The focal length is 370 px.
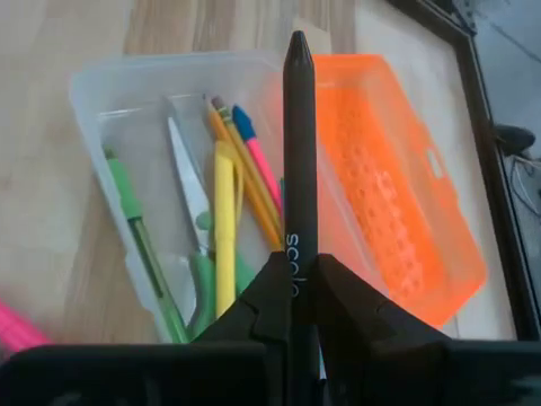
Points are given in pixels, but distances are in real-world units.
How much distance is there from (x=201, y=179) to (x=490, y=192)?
0.354 metres

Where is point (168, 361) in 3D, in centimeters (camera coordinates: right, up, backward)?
(-1.0, -1.5, -3.5)

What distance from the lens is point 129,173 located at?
0.672 ft

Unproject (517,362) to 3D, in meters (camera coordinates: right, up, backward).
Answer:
(0.024, -0.016, -0.036)

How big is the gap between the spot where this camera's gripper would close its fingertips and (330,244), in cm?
13.1

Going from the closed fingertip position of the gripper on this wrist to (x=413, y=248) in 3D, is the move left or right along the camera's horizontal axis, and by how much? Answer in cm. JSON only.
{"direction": "right", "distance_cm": 11.1}

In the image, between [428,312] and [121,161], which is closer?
[121,161]

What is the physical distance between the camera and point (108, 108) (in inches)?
8.12

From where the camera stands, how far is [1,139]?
17.6 centimetres

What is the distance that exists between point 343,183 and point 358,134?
56 mm

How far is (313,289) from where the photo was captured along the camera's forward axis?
0.297 ft

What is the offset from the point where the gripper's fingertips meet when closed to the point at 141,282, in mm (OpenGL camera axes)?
(-65, -15, -48)

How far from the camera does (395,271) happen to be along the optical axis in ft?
0.947

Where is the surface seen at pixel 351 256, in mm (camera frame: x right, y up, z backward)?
(51, -34, -234)

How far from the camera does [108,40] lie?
0.224 metres

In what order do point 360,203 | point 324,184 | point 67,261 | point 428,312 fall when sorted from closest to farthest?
point 67,261 → point 324,184 → point 428,312 → point 360,203

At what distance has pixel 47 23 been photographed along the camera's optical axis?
207mm

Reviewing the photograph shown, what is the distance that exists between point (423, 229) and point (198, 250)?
209mm

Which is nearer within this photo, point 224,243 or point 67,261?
point 67,261

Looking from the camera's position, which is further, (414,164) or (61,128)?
(414,164)

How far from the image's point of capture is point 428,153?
1.064ft

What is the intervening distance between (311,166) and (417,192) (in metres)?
0.251

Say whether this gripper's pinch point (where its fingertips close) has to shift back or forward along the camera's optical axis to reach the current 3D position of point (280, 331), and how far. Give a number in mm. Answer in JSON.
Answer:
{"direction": "back", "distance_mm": 46}

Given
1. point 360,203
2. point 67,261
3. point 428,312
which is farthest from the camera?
point 360,203

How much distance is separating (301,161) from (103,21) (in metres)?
0.194

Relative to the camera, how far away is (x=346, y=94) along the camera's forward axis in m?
0.326

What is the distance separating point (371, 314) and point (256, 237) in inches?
6.65
